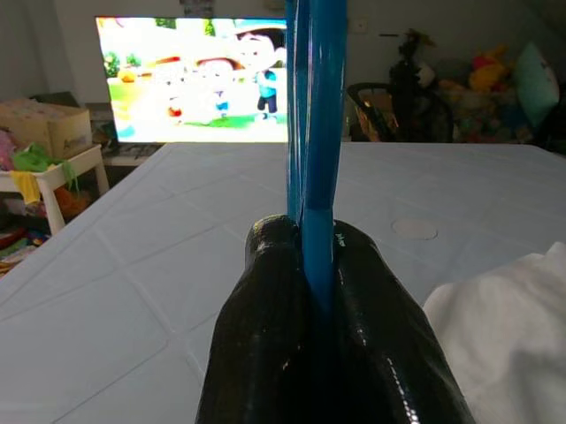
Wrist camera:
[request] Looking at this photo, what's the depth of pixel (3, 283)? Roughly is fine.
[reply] About 0.31 m
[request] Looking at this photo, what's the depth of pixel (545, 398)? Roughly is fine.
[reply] About 0.18 m
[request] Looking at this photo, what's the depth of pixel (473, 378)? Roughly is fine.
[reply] About 0.19 m
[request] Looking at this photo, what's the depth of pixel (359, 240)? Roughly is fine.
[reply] About 0.08 m
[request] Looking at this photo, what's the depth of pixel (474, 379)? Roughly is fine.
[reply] About 0.19 m
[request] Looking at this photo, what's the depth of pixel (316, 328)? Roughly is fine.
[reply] About 0.07 m
